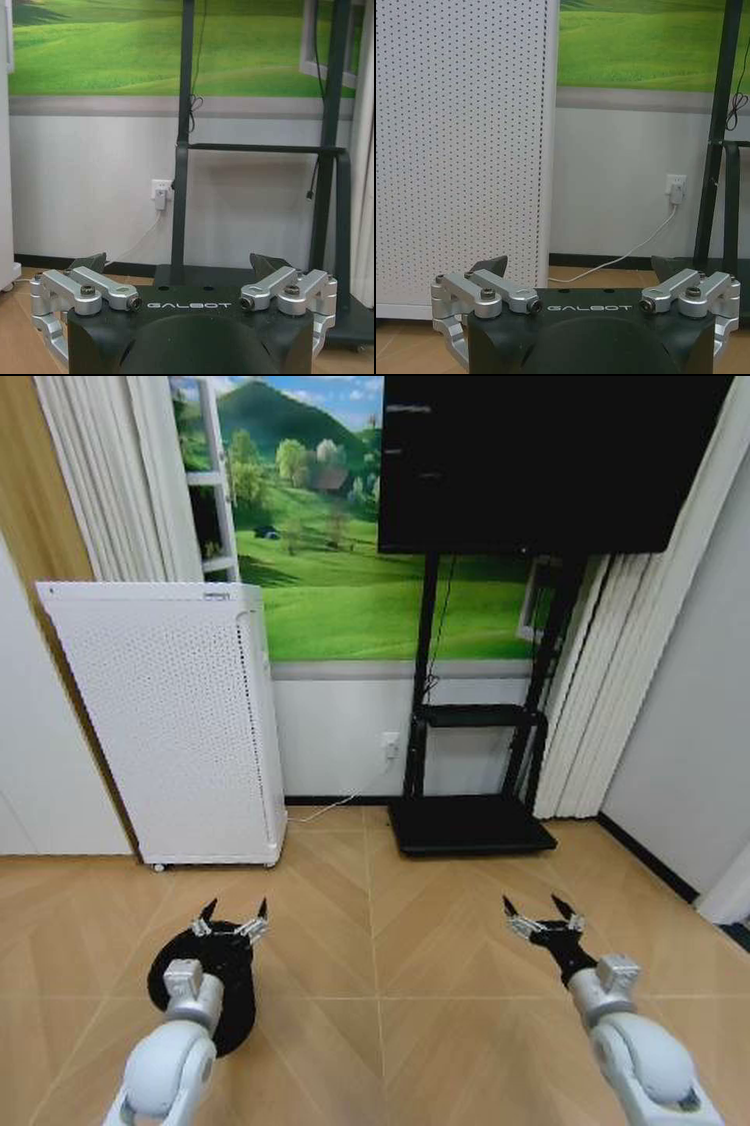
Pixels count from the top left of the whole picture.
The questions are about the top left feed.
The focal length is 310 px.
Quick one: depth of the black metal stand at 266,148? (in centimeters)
94.9 centimeters
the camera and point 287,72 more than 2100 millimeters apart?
no
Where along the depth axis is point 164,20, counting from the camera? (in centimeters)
119.3 centimeters
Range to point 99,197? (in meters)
1.298 meters
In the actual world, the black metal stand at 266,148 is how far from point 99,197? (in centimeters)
72.8 centimeters
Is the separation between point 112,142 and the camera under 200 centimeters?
yes
